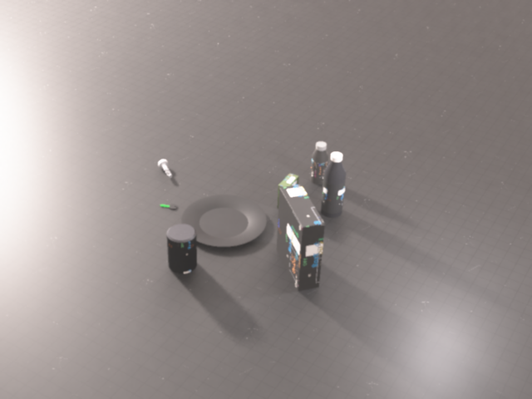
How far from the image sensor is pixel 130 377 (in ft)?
5.85

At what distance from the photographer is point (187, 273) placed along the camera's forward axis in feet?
6.76

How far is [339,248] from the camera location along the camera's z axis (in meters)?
2.17

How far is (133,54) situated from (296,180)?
42.92 inches

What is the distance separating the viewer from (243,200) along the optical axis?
230.7 centimetres

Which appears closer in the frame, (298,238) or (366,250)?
(298,238)

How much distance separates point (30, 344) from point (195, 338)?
0.38 m

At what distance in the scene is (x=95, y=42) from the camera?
313.5 centimetres

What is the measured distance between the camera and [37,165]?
2440 millimetres

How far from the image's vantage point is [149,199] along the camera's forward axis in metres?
2.32

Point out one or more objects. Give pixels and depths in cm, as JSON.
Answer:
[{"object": "bottle", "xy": [333, 187], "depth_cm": 221.4}, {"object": "can", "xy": [182, 248], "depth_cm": 201.2}]

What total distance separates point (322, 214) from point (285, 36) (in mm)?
1174

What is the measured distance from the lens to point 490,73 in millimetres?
3026

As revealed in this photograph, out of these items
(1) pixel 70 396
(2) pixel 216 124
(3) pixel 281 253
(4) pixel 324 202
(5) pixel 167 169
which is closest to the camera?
(1) pixel 70 396

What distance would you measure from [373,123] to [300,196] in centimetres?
79.0

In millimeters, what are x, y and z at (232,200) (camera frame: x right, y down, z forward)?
(-96, 4, 2307)

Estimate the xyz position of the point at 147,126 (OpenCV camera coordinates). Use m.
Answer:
(-0.385, -0.237, 2.642)

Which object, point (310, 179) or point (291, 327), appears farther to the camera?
point (310, 179)
